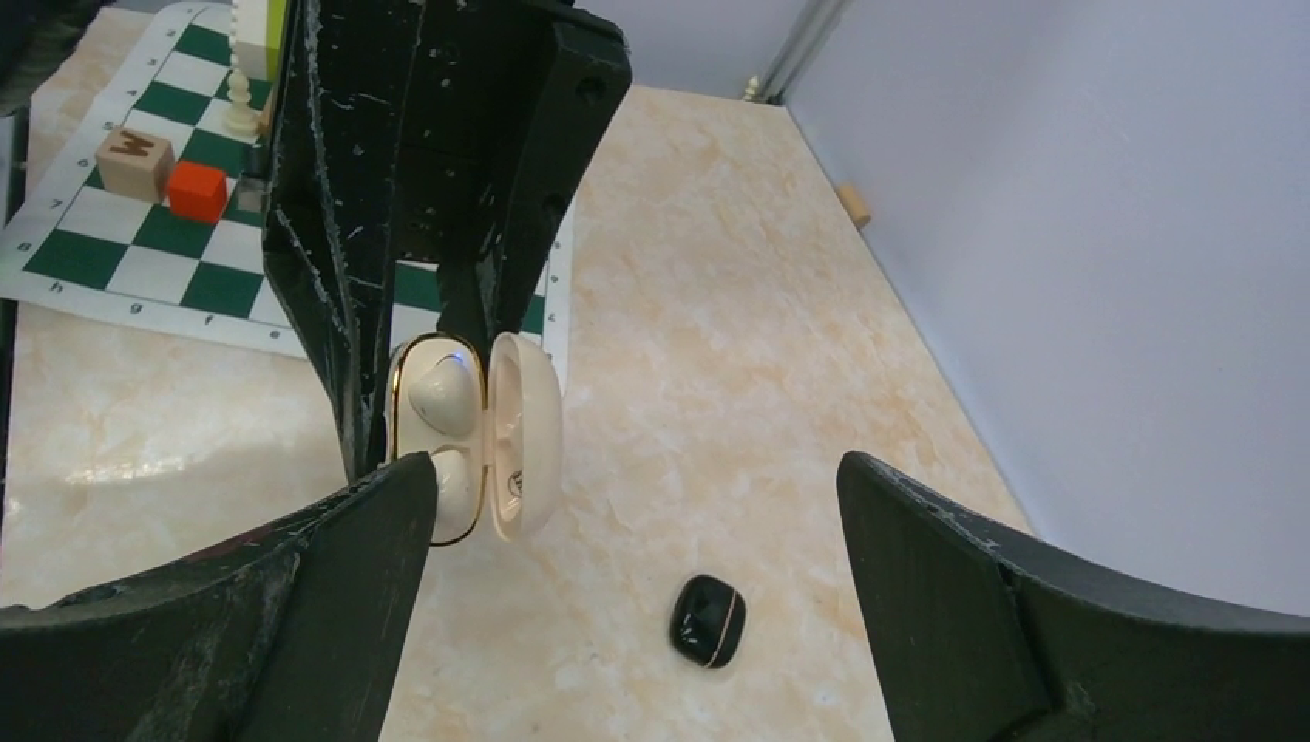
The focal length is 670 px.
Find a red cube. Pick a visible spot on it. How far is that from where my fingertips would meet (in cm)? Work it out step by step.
Where the fingertips would meet: at (637, 468), depth ≈ 14.9 cm
Red cube: at (196, 189), depth ≈ 41.4 cm
Ahead = object depth - fingertip depth = 41.4 - 14.9 = 26.5 cm
Right of the fingertips ≈ -28.4 cm
Down from the fingertips ≈ -13.7 cm
Straight-line distance = sqrt(ahead^2 + right^2 + down^2) = sqrt(26.5^2 + (-28.4)^2 + (-13.7)^2) = 41.2 cm
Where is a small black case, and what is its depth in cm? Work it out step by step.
Position in the image: (706, 617)
Edges: (694, 662), (721, 581)
Size in pixels = sqrt((721 - 694)^2 + (662 - 581)^2) = 85 px
True size ≈ 5.1 cm
Distance = focal length * true size / size in pixels = 670 * 5.1 / 85 = 40.2 cm
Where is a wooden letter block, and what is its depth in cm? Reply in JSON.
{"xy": [130, 158], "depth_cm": 40.0}
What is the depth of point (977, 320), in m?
0.673
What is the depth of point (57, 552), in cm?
31.5
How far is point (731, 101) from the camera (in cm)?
78.7
